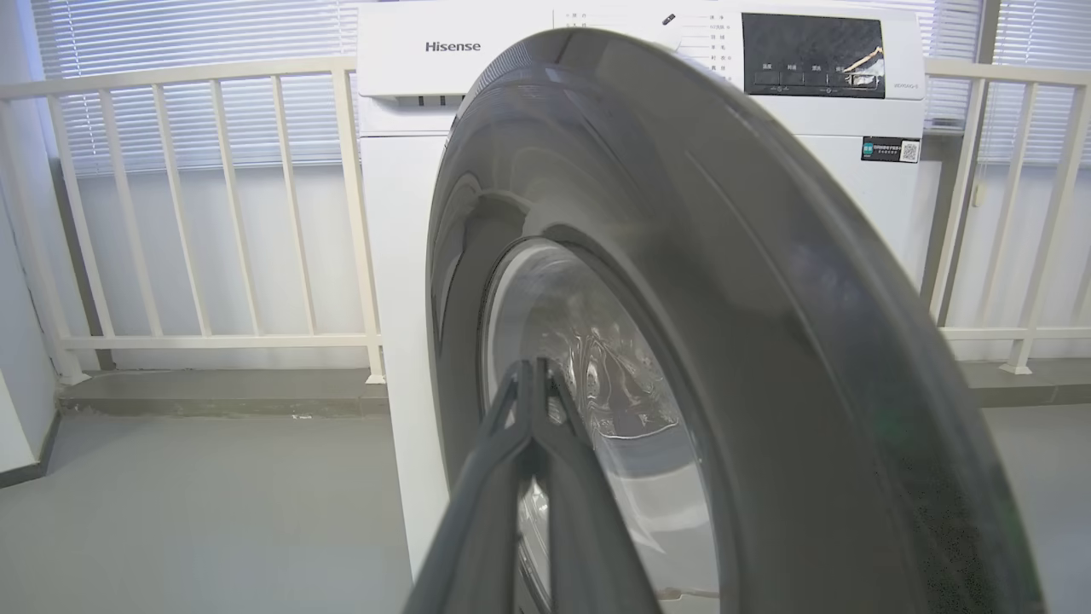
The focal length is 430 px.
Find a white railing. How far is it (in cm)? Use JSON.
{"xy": [335, 66], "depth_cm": 103.6}
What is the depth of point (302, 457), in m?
1.036
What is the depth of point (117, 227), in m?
1.182
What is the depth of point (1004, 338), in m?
1.179
